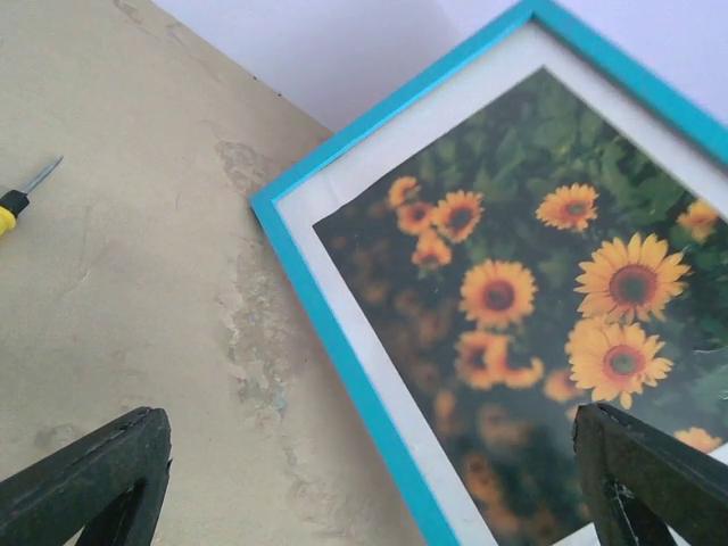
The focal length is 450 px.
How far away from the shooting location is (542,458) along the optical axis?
29.1 centimetres

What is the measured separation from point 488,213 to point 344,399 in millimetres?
207

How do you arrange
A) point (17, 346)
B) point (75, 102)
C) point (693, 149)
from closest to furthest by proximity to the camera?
1. point (17, 346)
2. point (693, 149)
3. point (75, 102)

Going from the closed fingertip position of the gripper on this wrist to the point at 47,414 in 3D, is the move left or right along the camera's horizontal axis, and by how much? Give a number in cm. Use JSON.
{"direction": "left", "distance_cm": 17.6}

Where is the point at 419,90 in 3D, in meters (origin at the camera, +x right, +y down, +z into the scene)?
(0.050, -0.171, 0.413)

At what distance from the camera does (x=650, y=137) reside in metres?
0.336

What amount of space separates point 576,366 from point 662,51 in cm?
51.8

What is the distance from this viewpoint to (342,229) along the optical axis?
0.401 m

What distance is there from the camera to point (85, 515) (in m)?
0.074

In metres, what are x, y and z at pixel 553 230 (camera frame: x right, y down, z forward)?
(0.144, -0.034, 0.339)

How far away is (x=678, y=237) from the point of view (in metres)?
0.308

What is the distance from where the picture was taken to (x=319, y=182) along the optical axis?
42.6 cm

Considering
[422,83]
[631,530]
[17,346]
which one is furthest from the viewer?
[422,83]

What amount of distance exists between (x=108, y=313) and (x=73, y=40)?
264 millimetres

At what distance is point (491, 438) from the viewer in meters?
0.305

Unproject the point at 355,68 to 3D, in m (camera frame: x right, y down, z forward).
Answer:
(-0.013, -0.270, 0.581)

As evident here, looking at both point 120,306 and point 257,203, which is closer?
point 120,306

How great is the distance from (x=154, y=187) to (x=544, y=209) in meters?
0.319

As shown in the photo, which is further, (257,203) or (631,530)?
(257,203)

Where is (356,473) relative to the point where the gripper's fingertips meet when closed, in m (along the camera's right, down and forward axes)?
(-0.009, 0.134, 0.278)

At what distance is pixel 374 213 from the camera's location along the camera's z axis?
0.396m

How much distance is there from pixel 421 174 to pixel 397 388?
0.606 ft

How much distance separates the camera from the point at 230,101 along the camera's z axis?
50.8cm

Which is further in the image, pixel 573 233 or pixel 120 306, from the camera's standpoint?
pixel 573 233

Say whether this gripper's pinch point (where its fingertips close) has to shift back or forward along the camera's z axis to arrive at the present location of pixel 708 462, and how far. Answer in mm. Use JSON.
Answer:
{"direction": "back", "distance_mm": 28}

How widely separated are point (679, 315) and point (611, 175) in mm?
114

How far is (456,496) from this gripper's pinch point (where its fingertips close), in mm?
243
